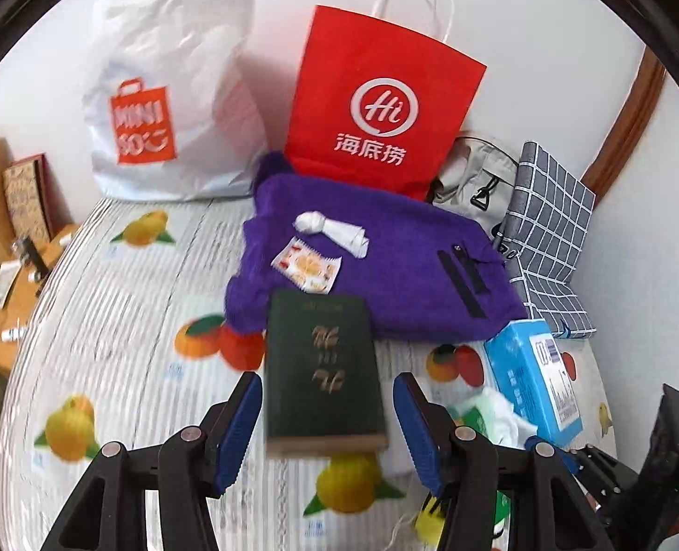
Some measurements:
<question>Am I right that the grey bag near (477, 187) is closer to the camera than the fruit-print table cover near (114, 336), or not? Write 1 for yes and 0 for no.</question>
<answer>0</answer>
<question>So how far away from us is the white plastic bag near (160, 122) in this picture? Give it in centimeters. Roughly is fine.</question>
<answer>about 22 cm</answer>
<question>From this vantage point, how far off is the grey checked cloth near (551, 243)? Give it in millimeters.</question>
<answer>about 425 mm</answer>
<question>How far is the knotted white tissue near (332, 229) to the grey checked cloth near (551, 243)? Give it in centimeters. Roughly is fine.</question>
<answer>about 41 cm</answer>
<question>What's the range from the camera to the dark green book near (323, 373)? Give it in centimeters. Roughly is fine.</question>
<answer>about 18 cm</answer>
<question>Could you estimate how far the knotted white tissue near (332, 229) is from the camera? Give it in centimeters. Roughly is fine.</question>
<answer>about 35 cm</answer>
